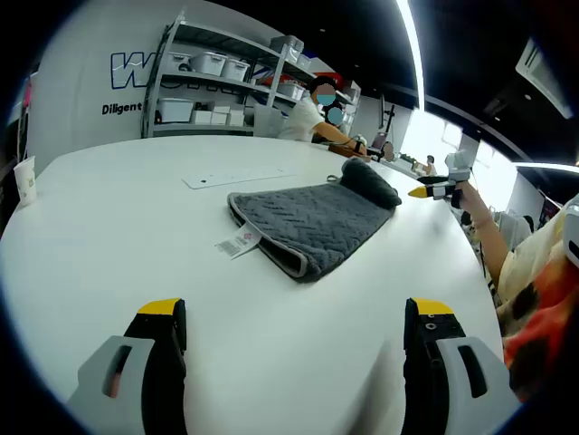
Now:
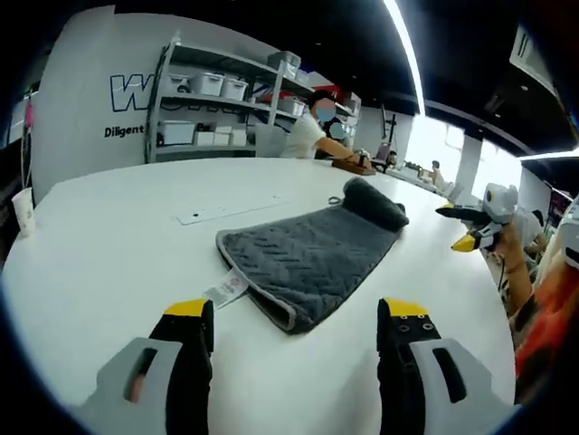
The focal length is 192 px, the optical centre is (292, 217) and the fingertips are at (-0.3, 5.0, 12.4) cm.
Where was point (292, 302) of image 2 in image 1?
[303, 251]
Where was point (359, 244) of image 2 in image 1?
[357, 215]
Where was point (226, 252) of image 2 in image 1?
[239, 210]
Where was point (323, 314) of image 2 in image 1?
[329, 265]
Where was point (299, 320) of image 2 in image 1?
[310, 267]
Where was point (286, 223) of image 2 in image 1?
[290, 192]
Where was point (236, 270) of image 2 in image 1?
[249, 225]
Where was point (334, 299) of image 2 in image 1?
[338, 254]
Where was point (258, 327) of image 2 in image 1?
[271, 275]
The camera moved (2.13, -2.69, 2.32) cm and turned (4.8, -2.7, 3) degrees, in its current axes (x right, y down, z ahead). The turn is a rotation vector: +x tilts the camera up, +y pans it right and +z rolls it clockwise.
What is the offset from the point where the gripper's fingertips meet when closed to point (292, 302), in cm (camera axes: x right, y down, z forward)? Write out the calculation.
Match in image 1: (303, 251)
Lens distortion: too large to triangulate
Estimated depth ≈ 16.3 cm
Right of the camera ≈ 0.0 cm
Down from the camera ≈ 7.7 cm
From the fingertips = (right, down, depth) - fingertips = (0.0, 7.7, 16.3) - (-0.3, 5.0, 12.4) = (0.3, 2.7, 3.9) cm
Between the fingers? no
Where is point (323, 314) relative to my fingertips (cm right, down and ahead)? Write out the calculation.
Match in image 1: (329, 265)
Lens distortion: too large to triangulate
Estimated depth ≈ 16.0 cm
Right of the camera ≈ 2.8 cm
Down from the camera ≈ 8.9 cm
From the fingertips = (right, down, depth) - fingertips = (2.8, 8.9, 16.0) - (-0.3, 5.0, 12.4) = (3.1, 3.9, 3.6) cm
Between the fingers? no
